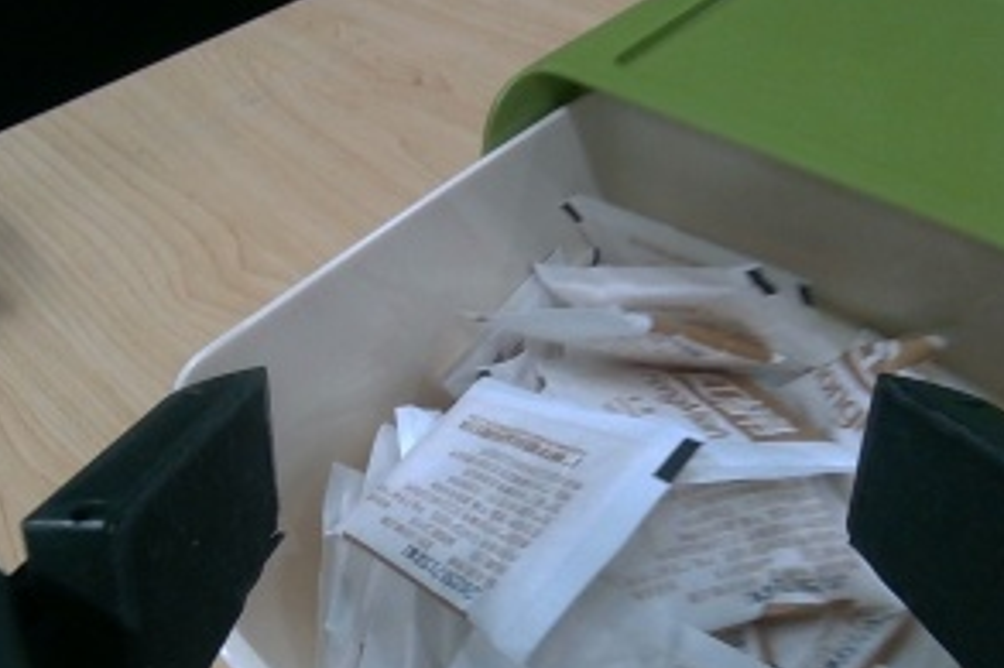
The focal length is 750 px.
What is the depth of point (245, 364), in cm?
14.3
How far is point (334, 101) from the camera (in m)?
0.410
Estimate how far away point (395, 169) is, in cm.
36.5
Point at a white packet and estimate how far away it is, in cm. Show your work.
Position in the image: (512, 505)
Edge pixels: (436, 590), (588, 408)
Apparent size = √((588 - 436)² + (590 - 408)²) = 237 px
Real size ≈ 4.6 cm
Depth = focal length × real size / apparent size = 750 × 4.6 / 237 = 14.6 cm
